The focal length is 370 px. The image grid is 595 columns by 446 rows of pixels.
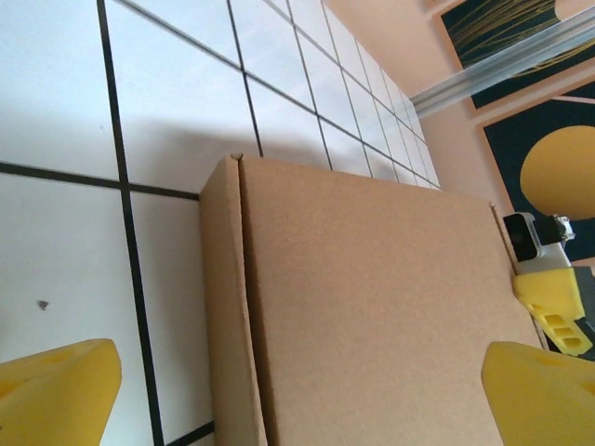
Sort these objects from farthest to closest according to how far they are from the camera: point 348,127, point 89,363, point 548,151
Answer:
point 548,151, point 348,127, point 89,363

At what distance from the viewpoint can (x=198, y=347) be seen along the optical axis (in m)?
0.153

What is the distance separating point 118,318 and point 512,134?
820mm

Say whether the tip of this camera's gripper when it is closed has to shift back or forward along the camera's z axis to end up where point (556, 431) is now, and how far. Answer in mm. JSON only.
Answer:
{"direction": "back", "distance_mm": 24}

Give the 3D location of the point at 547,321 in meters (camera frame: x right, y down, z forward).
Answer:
(0.160, 0.061, 0.232)

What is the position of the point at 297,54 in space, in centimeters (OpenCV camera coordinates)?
(0.1, -15.9, 34.1)

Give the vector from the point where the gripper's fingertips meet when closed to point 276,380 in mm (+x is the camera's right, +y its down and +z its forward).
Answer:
(-8, 19, 32)

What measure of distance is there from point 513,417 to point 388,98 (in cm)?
57.9

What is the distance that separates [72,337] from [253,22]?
262 mm

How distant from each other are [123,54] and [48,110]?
0.175 ft

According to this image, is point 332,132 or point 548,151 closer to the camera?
point 332,132

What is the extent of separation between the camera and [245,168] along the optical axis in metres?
0.153

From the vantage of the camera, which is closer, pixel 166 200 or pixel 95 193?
pixel 95 193

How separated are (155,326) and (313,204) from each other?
0.270 feet

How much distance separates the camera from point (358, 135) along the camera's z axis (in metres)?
0.415

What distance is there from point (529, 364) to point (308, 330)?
0.253 feet

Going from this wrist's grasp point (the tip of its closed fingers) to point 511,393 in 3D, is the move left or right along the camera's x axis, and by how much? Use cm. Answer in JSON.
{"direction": "right", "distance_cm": 4.8}

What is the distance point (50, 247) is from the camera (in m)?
0.119

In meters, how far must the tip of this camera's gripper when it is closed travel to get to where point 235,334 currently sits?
0.047

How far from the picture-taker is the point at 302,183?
0.549 ft

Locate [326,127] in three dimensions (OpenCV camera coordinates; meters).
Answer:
(0.029, -0.091, 0.344)

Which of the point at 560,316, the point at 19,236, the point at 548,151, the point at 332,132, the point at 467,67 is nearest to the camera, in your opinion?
the point at 19,236

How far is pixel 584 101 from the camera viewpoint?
68.0cm

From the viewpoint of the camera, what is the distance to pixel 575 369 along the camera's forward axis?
0.075 meters

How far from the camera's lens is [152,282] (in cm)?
14.6

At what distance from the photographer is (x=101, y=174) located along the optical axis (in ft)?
0.464

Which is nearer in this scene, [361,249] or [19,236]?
[19,236]
